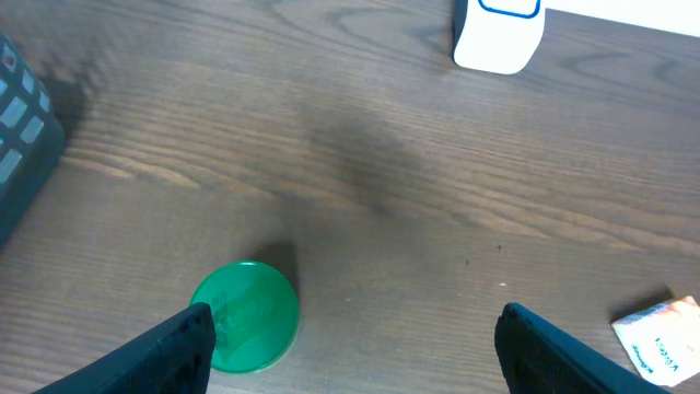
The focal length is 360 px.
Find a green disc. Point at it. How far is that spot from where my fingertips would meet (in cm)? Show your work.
Where the fingertips would meet: pixel (349, 323), depth ≈ 9.5 cm
Green disc: pixel (246, 315), depth ≈ 20.6 cm
Forward = object depth − fingertip depth = 20.6 − 9.5 = 11.1 cm
Right of the fingertips ≈ -6.1 cm
Down from the fingertips ≈ 3.5 cm
Total distance = √(forward² + right² + down²) = √(11.1² + (-6.1)² + 3.5²) = 13.1 cm
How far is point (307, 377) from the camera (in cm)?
27.5
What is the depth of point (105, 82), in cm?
35.4
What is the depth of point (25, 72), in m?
0.260
